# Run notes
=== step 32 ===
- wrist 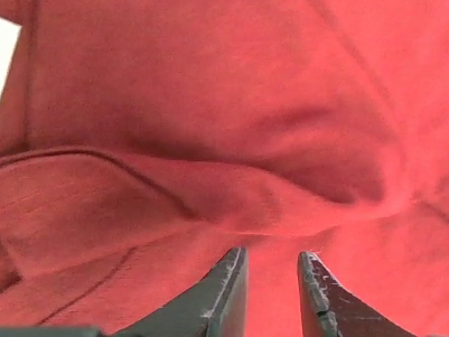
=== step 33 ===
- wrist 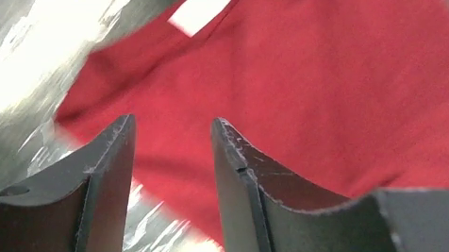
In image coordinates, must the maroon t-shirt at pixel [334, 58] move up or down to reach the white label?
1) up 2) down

1

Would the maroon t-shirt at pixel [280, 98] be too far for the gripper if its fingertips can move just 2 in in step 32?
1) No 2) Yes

2

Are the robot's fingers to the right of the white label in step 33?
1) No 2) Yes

1

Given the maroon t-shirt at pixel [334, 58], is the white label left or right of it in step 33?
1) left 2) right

1

